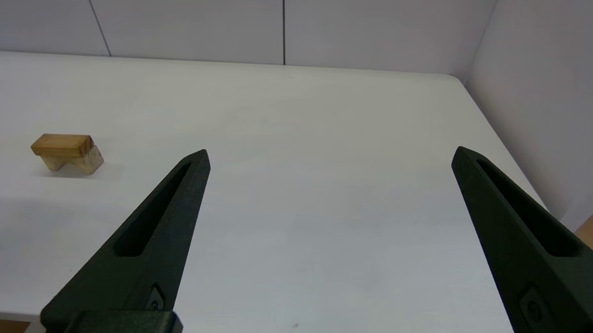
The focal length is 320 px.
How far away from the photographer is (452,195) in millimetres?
423

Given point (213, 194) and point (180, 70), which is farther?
point (180, 70)

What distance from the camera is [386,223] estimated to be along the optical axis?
1.235 ft

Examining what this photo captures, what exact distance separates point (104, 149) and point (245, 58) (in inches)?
13.90

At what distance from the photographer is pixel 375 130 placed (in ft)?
1.733

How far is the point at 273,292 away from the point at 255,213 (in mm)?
103

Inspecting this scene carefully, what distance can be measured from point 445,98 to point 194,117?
0.482 meters

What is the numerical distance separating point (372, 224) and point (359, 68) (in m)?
0.413

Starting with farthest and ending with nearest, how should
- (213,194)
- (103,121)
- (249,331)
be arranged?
(103,121) > (213,194) > (249,331)

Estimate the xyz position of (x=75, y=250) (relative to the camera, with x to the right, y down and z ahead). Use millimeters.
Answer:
(-239, 90, 309)

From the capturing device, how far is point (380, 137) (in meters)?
0.512

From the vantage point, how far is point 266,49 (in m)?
0.653

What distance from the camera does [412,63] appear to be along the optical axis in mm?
670

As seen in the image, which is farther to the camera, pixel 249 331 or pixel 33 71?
pixel 33 71

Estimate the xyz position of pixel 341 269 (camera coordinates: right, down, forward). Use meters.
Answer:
(0.046, 0.107, 0.324)

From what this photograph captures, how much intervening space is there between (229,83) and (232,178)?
0.277 meters

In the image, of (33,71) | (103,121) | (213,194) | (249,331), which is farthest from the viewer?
(33,71)

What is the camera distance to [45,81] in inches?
22.87

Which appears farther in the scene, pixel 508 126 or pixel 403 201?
pixel 508 126

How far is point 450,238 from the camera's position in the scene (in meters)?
0.368

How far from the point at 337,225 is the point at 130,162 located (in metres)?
0.293

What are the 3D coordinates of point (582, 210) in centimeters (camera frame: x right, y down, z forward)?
(36.1, 5.5, 40.4)

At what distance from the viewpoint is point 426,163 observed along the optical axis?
0.472m
